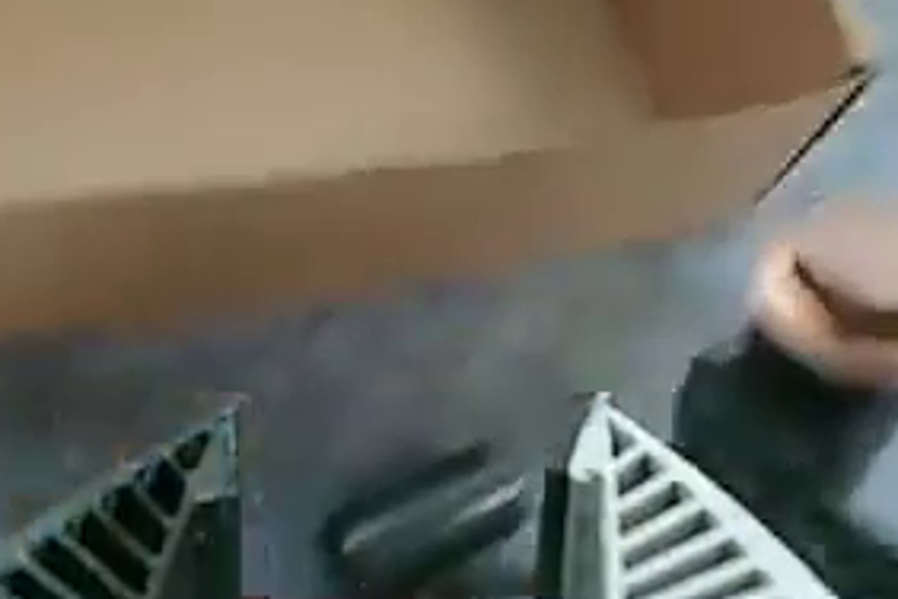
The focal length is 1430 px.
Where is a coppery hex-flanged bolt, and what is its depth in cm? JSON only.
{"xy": [864, 294], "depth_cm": 13.5}
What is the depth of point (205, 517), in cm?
11.6
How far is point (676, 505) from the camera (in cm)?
11.1
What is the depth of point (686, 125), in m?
0.244
